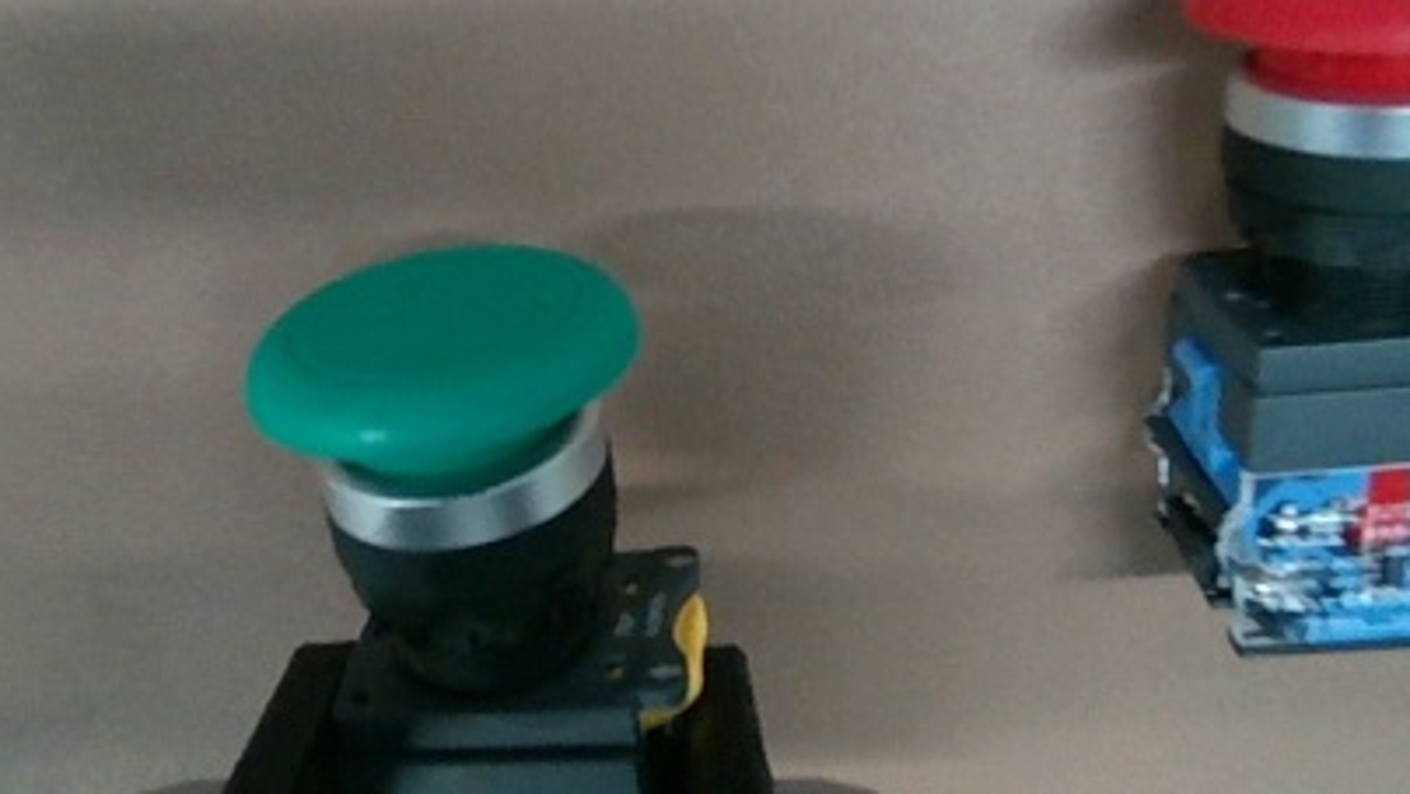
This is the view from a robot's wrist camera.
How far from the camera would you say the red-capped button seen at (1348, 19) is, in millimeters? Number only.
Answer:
126
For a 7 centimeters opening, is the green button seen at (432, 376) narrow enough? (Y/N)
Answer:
Y
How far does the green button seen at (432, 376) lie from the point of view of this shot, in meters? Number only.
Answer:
0.122
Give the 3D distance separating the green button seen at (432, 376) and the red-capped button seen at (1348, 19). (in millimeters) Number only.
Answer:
92
